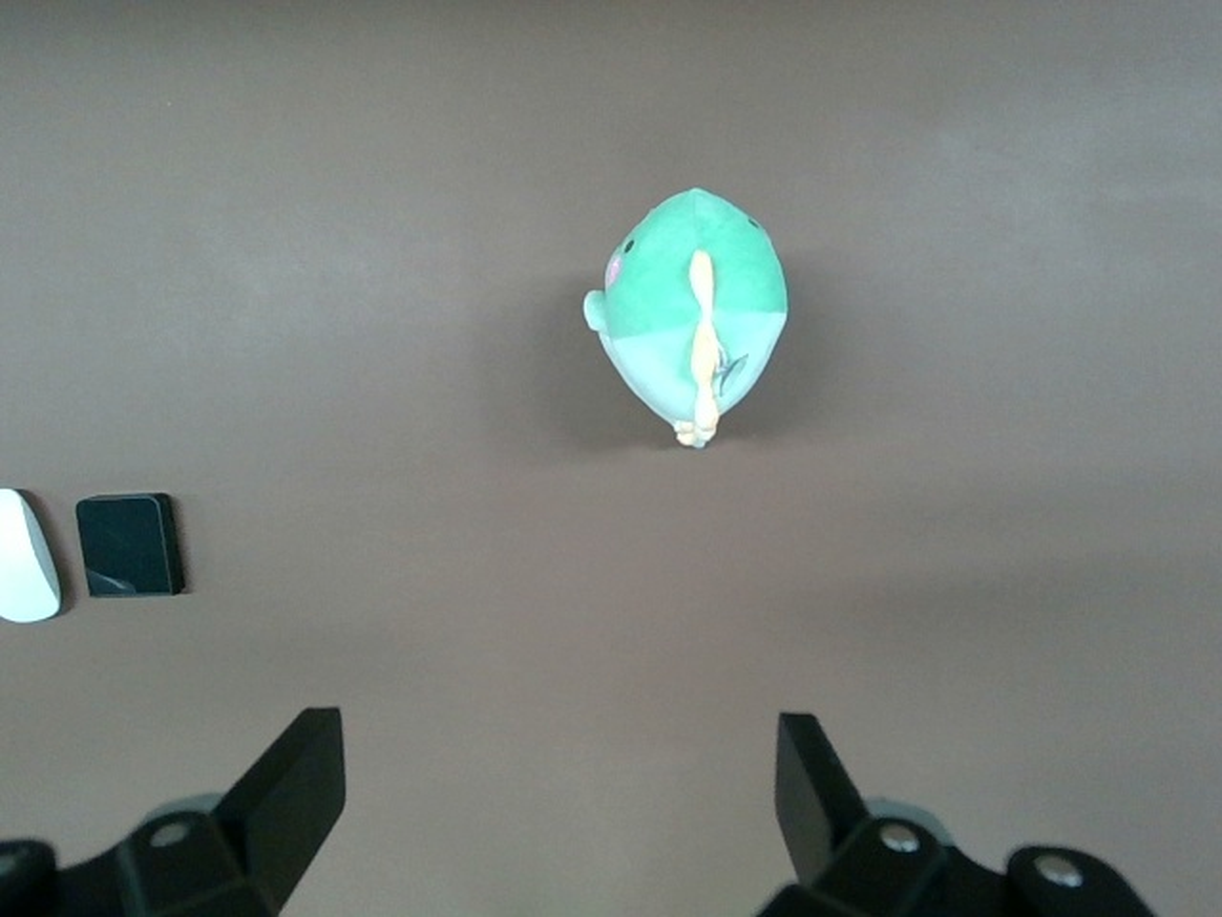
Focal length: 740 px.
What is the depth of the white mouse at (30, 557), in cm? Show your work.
Physical span ≈ 9.4 cm
Edges: (30, 511), (30, 621)
Span in pixels = 621 - 511 = 110 px
Depth = focal length × physical span / span in pixels = 740 × 9.4 / 110 = 63.2 cm
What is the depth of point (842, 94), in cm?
53.5
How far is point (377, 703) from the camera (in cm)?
62.0
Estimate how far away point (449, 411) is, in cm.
58.2
